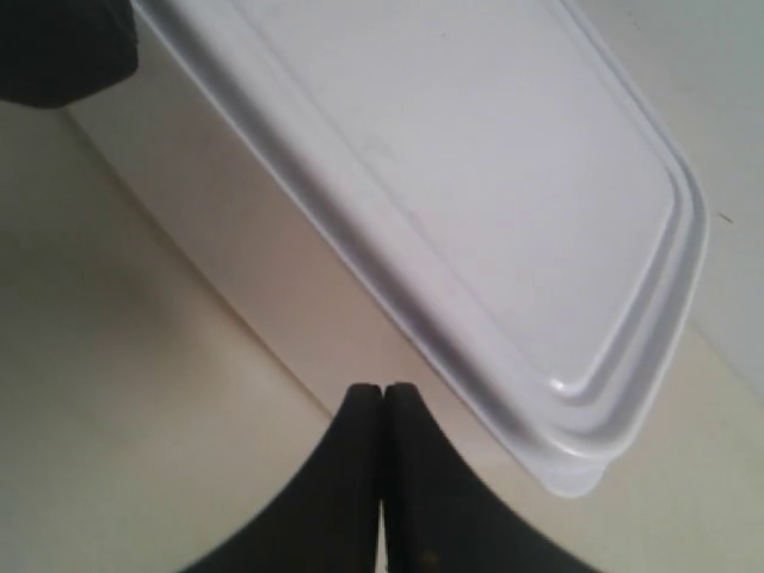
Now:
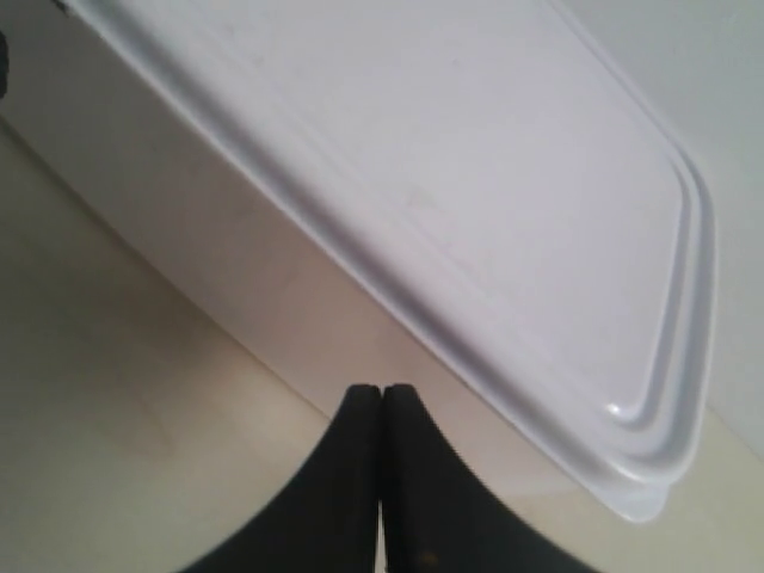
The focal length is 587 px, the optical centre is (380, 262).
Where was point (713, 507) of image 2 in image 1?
[727, 442]
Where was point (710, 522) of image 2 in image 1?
[724, 454]
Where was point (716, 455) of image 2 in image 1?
[733, 398]
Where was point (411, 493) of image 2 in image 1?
on the gripper
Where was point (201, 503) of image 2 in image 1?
[313, 383]
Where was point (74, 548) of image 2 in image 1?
[223, 404]
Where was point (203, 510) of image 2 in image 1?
[314, 388]
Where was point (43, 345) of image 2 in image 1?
[192, 249]
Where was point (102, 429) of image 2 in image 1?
[238, 318]
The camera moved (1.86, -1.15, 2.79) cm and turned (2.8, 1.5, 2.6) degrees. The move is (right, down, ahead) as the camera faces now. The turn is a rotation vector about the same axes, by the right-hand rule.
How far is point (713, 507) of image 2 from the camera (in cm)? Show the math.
Match in image 1: (727, 442)
Lens distortion: small
With the camera's turn undone = (727, 442) rotated by (-2.8, -1.5, -2.6) degrees = (720, 455)
Parallax in y = 455 - 507 = -52 px
Pixels from centre = 455 - 262 = 193 px
Depth = (focal length * move down - pixels from centre * move ahead) / parallax = (587 * (-1.15) - 193 * 2.79) / (-52) = (-675.05 - 538.47) / (-52) = -1213.52 / (-52) = 23.3 cm
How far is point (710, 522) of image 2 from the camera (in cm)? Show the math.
Match in image 1: (724, 454)
Lens distortion: small
With the camera's turn undone = (724, 454) rotated by (-2.8, -1.5, -2.6) degrees = (718, 467)
Parallax in y = 467 - 522 = -55 px
Pixels from centre = 467 - 262 = 205 px
Depth = (focal length * move down - pixels from centre * move ahead) / parallax = (587 * (-1.15) - 205 * 2.79) / (-55) = (-675.05 - 571.95) / (-55) = -1247 / (-55) = 22.7 cm
